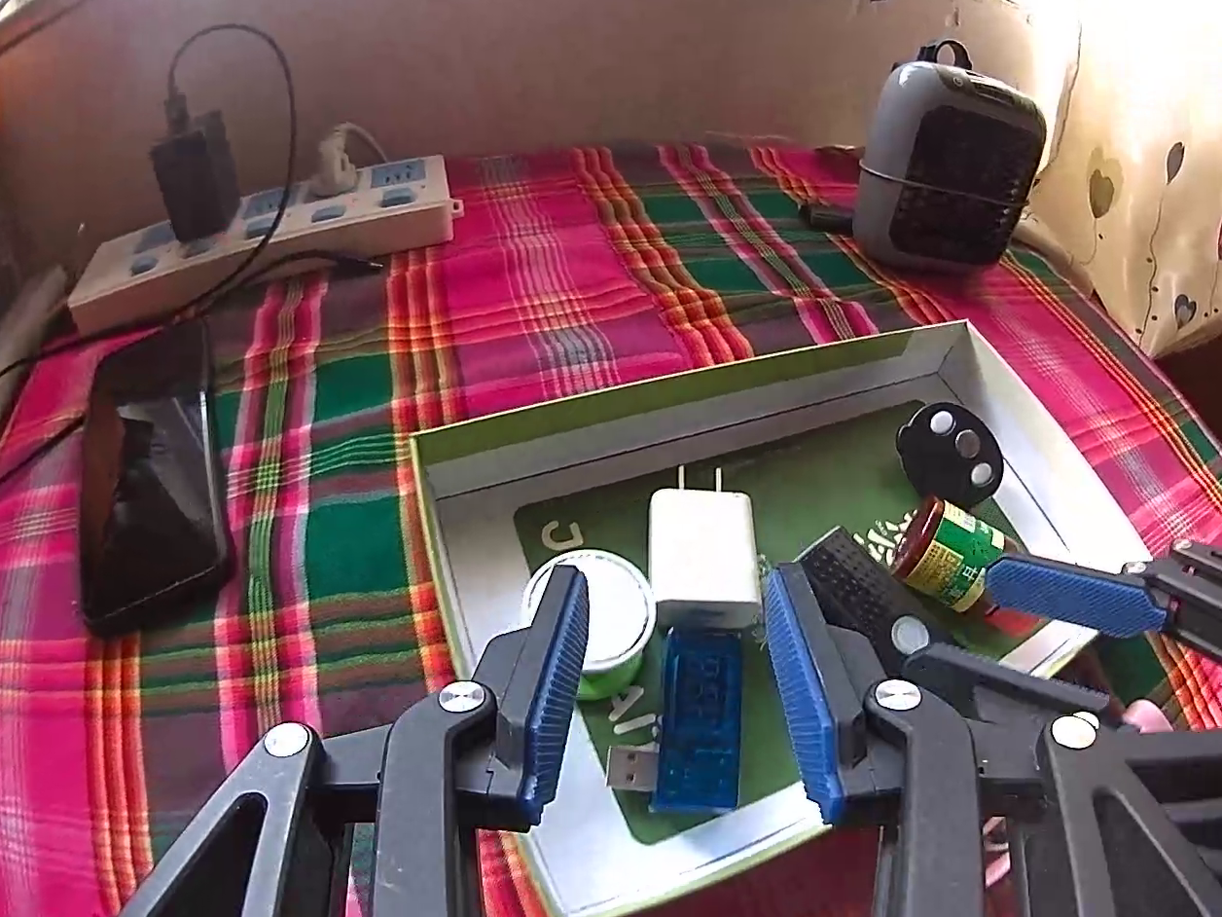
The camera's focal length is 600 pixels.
i need the depth for the power strip at (394, 207)
[inches] Tell me briefly.
Approximately 11.2 in.
Estimate the white charger at (702, 564)'s real width, not how big it looks in the image. [inches] Tell me briefly.
About 1.3 in.
Tell me the distance from the viewpoint to the white charger at (702, 564). [inches] Tell me briefly.
It's 6.8 in away.
Looking at this photo, what's the depth of the plaid cloth (inches)? Tell me briefly.
Roughly 12.1 in.
